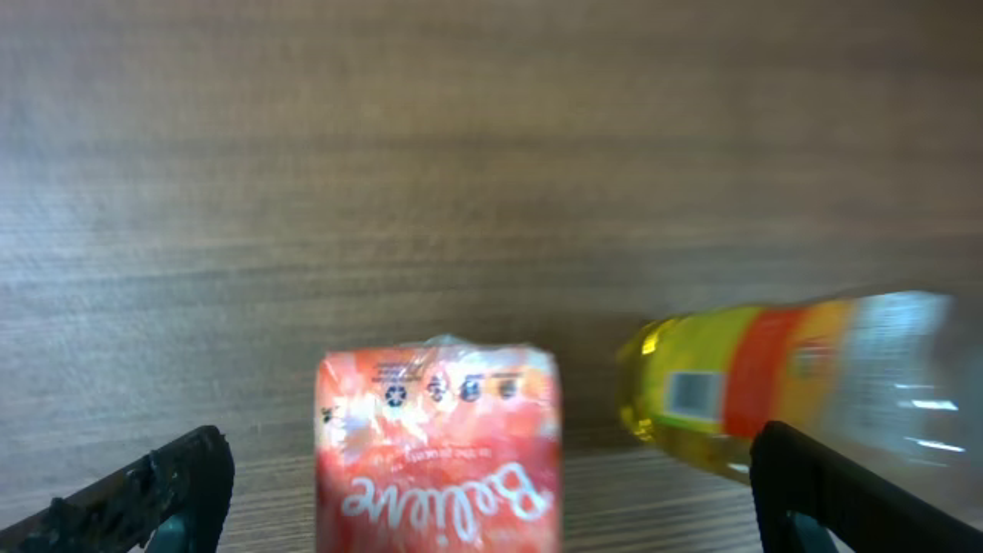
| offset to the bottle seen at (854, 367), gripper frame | 8.5 cm right, 0.3 cm up and 2.4 cm forward |
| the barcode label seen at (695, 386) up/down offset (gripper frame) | 3.8 cm down |
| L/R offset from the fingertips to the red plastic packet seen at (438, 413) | 1.1 cm left |
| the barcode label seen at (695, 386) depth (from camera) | 17.3 cm |
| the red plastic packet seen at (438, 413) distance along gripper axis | 1.3 cm |
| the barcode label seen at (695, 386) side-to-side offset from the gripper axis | 7.1 cm right |
